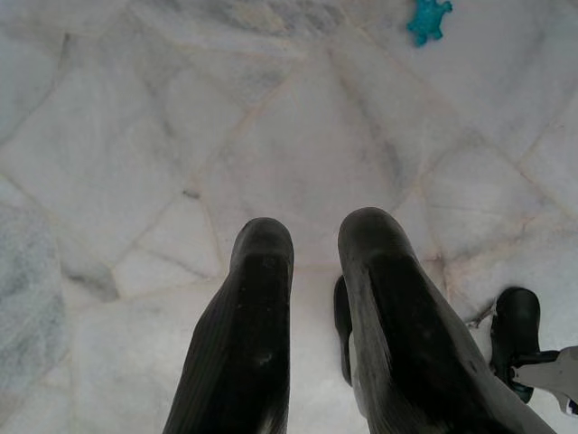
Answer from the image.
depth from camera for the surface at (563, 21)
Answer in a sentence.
Along the camera's viewing axis, the surface at (563, 21) is 65.8 cm out.
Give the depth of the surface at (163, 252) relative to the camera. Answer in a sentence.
The surface at (163, 252) appears at a camera distance of 65.9 cm.
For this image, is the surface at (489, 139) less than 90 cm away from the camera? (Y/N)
Y
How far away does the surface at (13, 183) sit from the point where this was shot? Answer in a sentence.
In camera coordinates, the surface at (13, 183) has a depth of 67.7 cm.
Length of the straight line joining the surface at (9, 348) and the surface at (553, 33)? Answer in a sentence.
A straight line from the surface at (9, 348) to the surface at (553, 33) would be 113.7 cm long.
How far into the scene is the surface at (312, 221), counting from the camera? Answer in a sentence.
In this image, the depth of the surface at (312, 221) is roughly 65.3 cm.
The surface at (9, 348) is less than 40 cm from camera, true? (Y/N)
N
